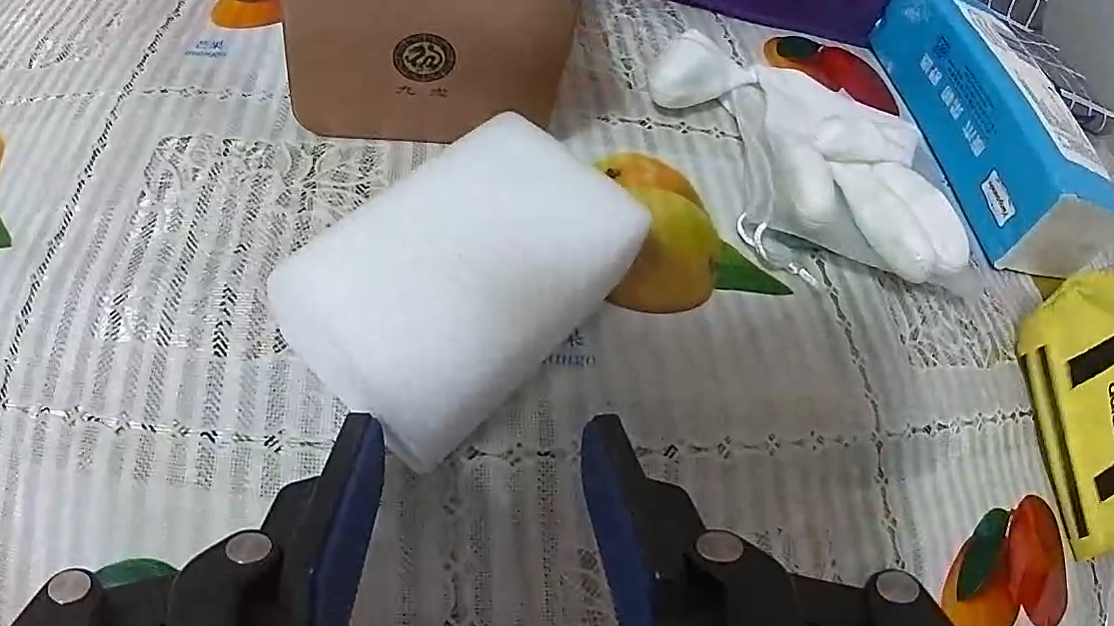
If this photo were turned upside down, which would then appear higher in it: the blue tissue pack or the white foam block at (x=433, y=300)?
the white foam block
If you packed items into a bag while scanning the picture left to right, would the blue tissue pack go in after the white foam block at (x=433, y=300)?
yes
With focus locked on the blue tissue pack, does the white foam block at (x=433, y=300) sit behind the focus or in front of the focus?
in front of the focus
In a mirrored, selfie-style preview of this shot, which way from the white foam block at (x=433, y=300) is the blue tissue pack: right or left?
left
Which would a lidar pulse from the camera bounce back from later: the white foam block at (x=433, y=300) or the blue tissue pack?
the blue tissue pack
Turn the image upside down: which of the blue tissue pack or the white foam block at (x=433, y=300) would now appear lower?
the blue tissue pack
